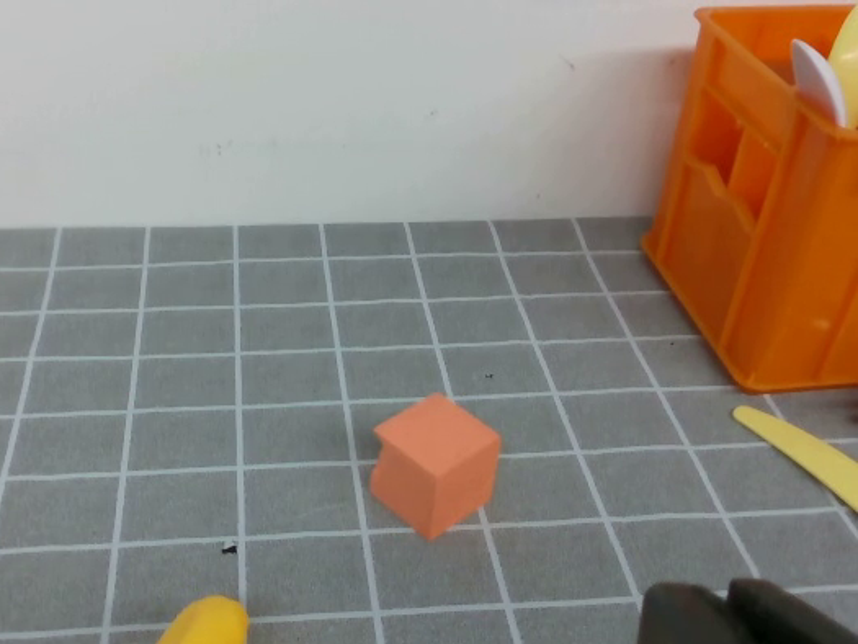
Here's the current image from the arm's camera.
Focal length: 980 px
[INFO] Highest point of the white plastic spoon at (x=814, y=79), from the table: 15.7 centimetres
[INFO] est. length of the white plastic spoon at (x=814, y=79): 3.7 centimetres
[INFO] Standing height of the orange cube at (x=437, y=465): 3.7 centimetres
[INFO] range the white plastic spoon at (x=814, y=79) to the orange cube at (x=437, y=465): 21.4 centimetres
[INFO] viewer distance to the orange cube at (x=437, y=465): 38.0 centimetres
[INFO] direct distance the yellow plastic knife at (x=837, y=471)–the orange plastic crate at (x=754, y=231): 11.2 centimetres
